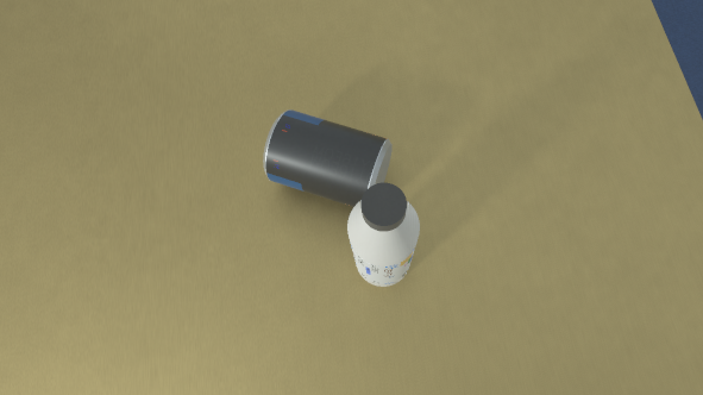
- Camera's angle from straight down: 20°
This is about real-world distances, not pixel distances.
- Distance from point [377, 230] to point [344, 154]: 131 mm
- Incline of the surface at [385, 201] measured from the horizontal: 0°
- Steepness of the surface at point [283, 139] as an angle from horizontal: 13°
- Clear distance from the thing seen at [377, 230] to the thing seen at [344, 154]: 17 mm
